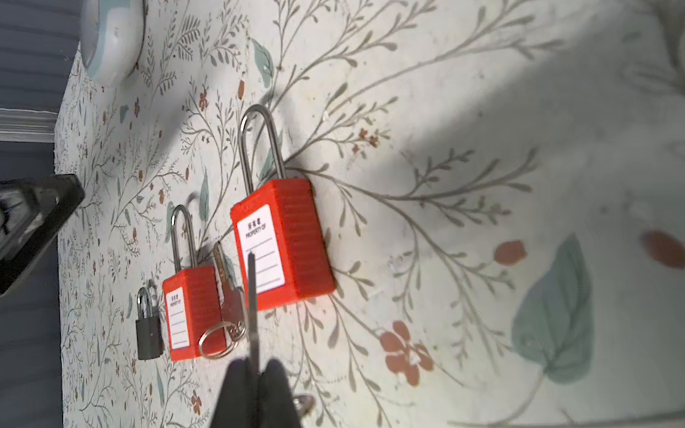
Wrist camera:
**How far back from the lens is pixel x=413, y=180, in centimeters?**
14.3 cm

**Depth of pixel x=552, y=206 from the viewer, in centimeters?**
11.5 cm

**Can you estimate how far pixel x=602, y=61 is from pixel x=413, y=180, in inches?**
2.3 in

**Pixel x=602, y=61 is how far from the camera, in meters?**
0.104 m

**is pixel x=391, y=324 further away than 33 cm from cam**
no

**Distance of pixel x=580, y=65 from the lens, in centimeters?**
10.7 cm

